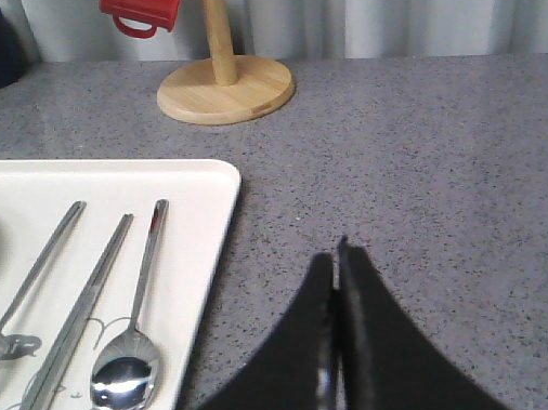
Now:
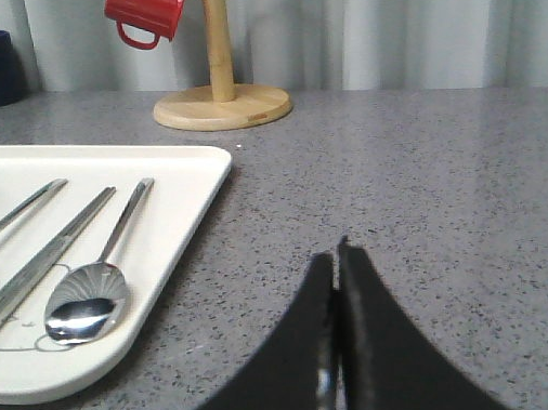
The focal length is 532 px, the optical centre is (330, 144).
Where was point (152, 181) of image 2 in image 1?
[167, 204]
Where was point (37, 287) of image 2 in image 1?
[77, 348]
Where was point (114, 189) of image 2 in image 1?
[132, 217]
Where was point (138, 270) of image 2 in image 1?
[165, 326]
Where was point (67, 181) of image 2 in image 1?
[86, 204]
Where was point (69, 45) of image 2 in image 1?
[63, 15]
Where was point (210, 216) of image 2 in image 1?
[225, 251]
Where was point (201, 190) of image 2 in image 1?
[214, 216]
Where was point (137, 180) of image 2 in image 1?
[152, 202]
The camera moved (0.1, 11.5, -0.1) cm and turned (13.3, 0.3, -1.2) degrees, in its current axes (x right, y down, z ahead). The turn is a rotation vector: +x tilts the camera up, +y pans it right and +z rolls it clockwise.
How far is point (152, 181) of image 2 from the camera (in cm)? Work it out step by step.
Match in image 1: (167, 204)
Lens distortion: small
Corrected for the turn = (167, 204) rotated by (-13.3, -0.3, 1.2) degrees = (152, 331)
Parallax in y = 331 - 181 = 150 px
Pixels from centre = 331 - 144 = 187 px
Depth = (focal length · move down - pixels from centre · move ahead) / parallax = (532 · 11.5 - 187 · (-0.1)) / 150 = (6118 - (-18.7)) / 150 = 6136.7 / 150 = 40.9 cm
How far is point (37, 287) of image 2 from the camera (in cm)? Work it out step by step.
Match in image 1: (77, 348)
Lens distortion: small
Corrected for the turn = (77, 348) rotated by (-13.3, -0.3, 1.2) degrees = (35, 501)
Parallax in y = 501 - 287 = 214 px
Pixels from centre = 501 - 144 = 357 px
Depth = (focal length · move down - pixels from centre · move ahead) / parallax = (532 · 11.5 - 357 · (-0.1)) / 214 = (6118 - (-35.7)) / 214 = 6153.7 / 214 = 28.8 cm
